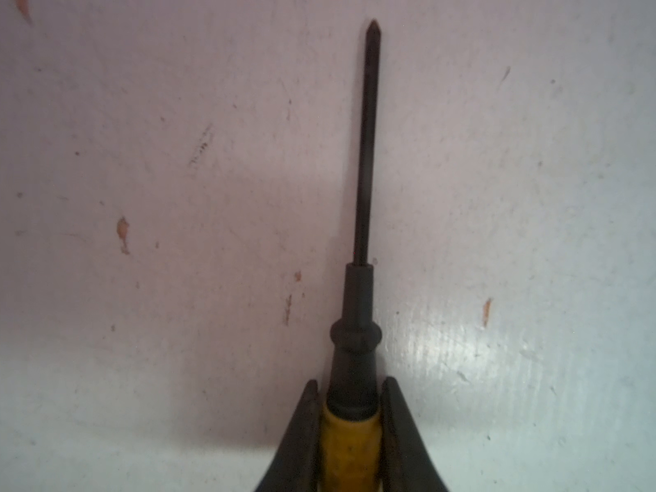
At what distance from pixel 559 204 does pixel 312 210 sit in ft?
0.265

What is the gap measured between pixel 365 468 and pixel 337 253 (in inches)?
2.19

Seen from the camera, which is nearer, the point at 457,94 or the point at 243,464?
the point at 457,94

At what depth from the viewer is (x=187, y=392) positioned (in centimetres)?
9.9

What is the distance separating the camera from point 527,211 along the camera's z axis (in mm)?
86

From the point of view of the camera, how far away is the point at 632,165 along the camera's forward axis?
8.3 centimetres

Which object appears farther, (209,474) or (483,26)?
(209,474)

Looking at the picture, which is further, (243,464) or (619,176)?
(243,464)

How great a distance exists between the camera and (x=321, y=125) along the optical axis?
84 mm

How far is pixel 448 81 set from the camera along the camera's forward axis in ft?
0.265

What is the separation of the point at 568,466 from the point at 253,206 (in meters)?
0.147

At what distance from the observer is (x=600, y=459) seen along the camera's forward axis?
10.0 centimetres

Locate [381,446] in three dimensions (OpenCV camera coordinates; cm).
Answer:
(1.5, 5.2, 7.7)

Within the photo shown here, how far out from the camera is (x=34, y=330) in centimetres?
9.7

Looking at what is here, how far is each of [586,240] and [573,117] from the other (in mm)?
38

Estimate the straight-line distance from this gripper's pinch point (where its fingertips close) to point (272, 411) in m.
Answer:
0.025

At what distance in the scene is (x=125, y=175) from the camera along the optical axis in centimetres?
8.8

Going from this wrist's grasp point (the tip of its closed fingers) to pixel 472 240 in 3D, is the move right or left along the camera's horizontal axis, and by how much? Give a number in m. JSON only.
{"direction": "right", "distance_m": 0.043}

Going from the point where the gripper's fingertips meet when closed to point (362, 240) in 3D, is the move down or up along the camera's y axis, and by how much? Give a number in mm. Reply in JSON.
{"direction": "up", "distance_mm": 51}

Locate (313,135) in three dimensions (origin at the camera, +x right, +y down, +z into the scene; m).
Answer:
(-0.004, -0.032, 0.085)

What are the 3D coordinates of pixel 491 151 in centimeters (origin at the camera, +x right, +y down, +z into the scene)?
(5.2, -2.8, 8.3)

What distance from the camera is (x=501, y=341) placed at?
0.305 feet

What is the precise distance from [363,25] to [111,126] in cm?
8.0

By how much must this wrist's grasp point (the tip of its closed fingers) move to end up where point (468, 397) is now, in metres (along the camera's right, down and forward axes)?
(0.046, 0.001, 0.002)
